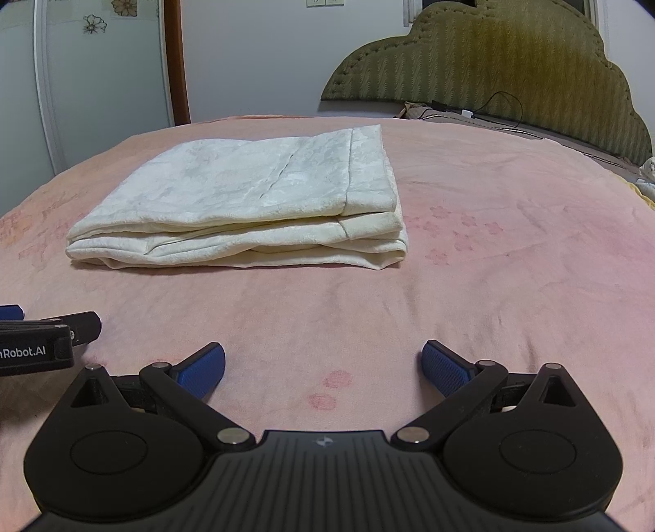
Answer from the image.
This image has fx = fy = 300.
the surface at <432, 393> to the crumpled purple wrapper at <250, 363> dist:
Can't see any crumpled purple wrapper
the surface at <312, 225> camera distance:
19.7 centimetres
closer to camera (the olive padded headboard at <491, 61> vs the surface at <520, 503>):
The surface at <520, 503>
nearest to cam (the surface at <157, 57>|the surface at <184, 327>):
The surface at <184, 327>
